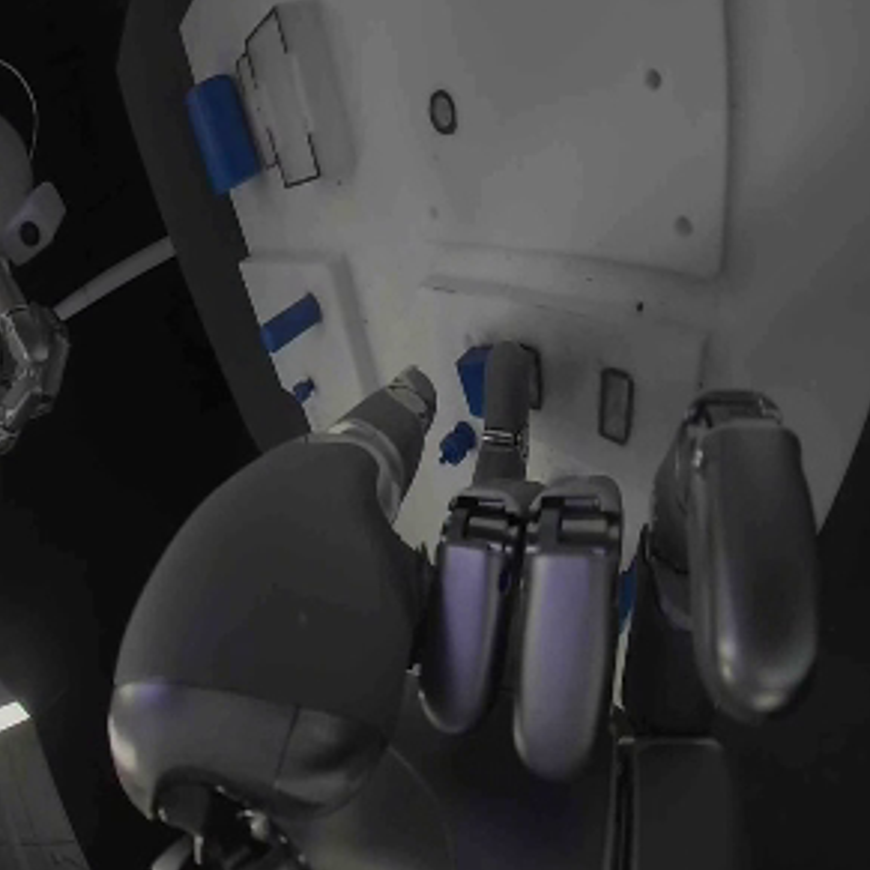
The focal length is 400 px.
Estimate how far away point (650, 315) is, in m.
0.108
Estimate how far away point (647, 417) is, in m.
0.117
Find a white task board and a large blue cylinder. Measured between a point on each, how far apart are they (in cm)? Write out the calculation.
White task board: at (578, 22), depth ≈ 7.4 cm
Large blue cylinder: at (219, 121), depth ≈ 19.8 cm
Gap in the image plane ≈ 17.1 cm
Depth gap = 19.8 - 7.4 = 12.4 cm
Distance = √(gap in the image plane² + depth gap²) = √(17.1² + 12.4²) = 21.1 cm
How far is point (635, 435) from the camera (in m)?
0.123
